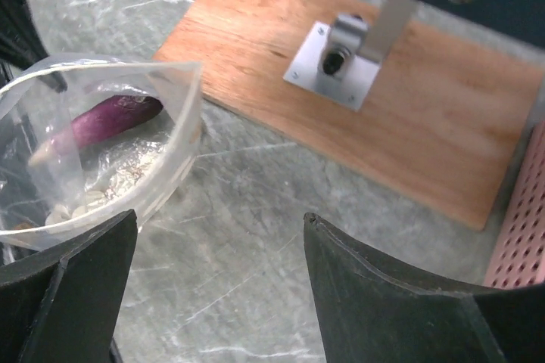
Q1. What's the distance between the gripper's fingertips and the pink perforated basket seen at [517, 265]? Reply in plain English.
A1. 30.7 centimeters, roughly.

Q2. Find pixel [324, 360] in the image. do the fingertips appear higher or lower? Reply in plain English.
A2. In the image, the fingertips appear higher than pixel [324, 360].

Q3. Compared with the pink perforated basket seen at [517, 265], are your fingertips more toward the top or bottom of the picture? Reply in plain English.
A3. The fingertips are closer to the top edge than the pink perforated basket seen at [517, 265].

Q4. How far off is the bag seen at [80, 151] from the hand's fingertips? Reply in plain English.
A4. Distance is 31.6 centimeters.

